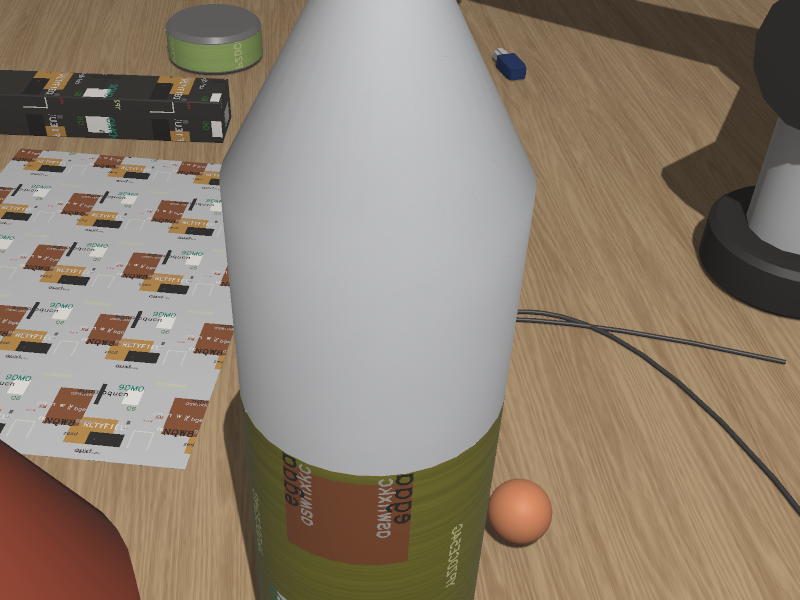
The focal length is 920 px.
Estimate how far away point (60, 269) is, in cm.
59.5
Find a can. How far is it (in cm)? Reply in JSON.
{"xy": [214, 39], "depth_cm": 80.1}
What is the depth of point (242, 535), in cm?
44.1
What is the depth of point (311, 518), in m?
0.29
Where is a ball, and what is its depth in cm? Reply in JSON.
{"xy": [519, 511], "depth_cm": 42.4}
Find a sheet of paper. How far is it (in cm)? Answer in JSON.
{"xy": [110, 305], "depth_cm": 56.9}
